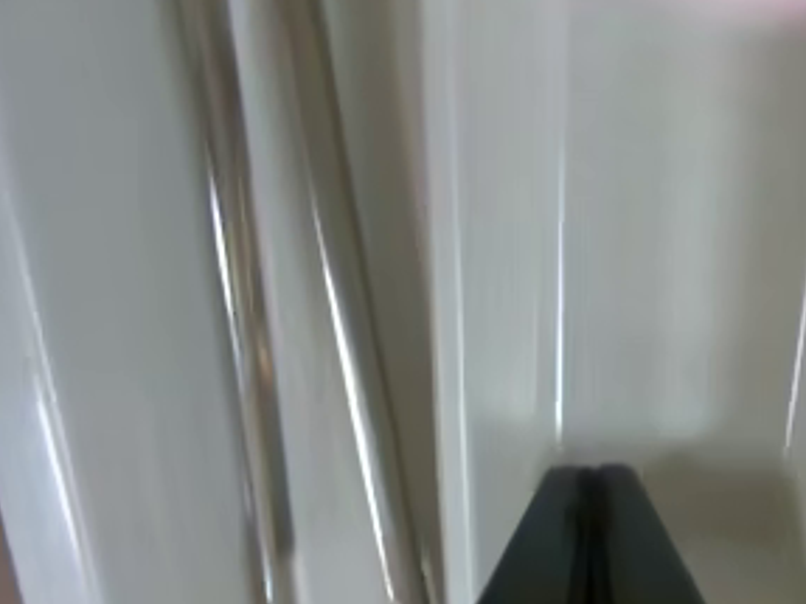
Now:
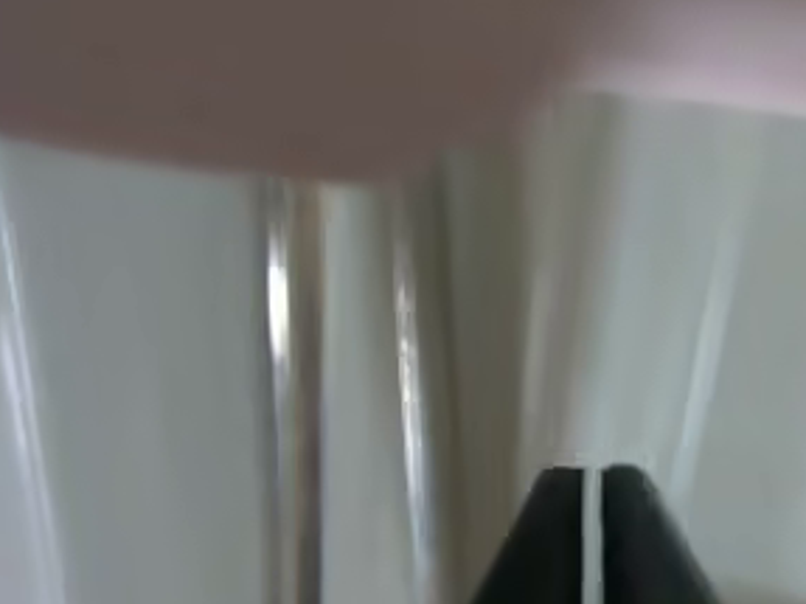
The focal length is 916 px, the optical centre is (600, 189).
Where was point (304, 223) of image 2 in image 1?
[239, 171]
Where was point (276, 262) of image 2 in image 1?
[220, 208]
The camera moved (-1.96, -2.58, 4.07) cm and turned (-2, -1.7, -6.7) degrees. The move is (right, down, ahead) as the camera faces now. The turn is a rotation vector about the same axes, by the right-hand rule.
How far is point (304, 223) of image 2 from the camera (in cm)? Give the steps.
Same point in image 1: (239, 171)
Lens distortion: small
Without the rotation = (239, 171) rotated by (2, 1.7, 6.7) degrees = (276, 99)
Disparity in y = 99 - 223 = -124 px
Pixels from centre = 99 - 189 = -90 px
Depth = (focal length * move down - pixels from centre * move ahead) / disparity = (916 * (-2.58) - (-90) * 4.07) / (-124) = (-2363.28 - (-366.3)) / (-124) = -1996.98 / (-124) = 16.1 cm
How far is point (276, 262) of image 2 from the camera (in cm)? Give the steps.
Same point in image 1: (220, 208)
Lens distortion: small
Without the rotation = (220, 208) rotated by (2, 1.7, 6.7) degrees = (253, 134)
Disparity in y = 134 - 262 = -128 px
Pixels from centre = 134 - 189 = -55 px
Depth = (focal length * move down - pixels from centre * move ahead) / disparity = (916 * (-2.58) - (-55) * 4.07) / (-128) = (-2363.28 - (-223.85)) / (-128) = -2139.43 / (-128) = 16.7 cm
